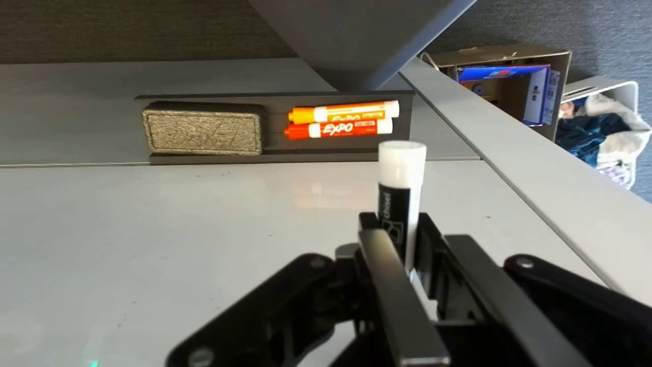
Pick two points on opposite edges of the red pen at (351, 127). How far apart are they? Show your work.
Real size ≈ 12.3 cm
Endpoints: (284, 132), (392, 125)
Size in pixels = √((392 − 284)² + (132 − 125)²) = 108 px
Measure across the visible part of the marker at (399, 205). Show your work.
Real size ≈ 1.6 cm
Endpoints: (378, 205), (418, 206)
Size in pixels = √((418 − 378)² + (206 − 205)²) = 40 px
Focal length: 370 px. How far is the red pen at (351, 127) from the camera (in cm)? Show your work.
Depth = focal length × real size ÷ size in pixels = 370 × 12.3 ÷ 108 = 42.1 cm
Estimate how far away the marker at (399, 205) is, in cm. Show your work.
Depth = focal length × real size ÷ size in pixels = 370 × 1.6 ÷ 40 = 14.8 cm
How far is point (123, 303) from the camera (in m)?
0.24
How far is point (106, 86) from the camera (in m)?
0.87
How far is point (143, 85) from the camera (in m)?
0.88
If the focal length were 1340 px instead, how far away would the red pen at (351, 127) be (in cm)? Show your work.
Depth = focal length × real size ÷ size in pixels = 1340 × 12.3 ÷ 108 = 152.6 cm
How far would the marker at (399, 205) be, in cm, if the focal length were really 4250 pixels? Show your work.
Depth = focal length × real size ÷ size in pixels = 4250 × 1.6 ÷ 40 = 170.0 cm
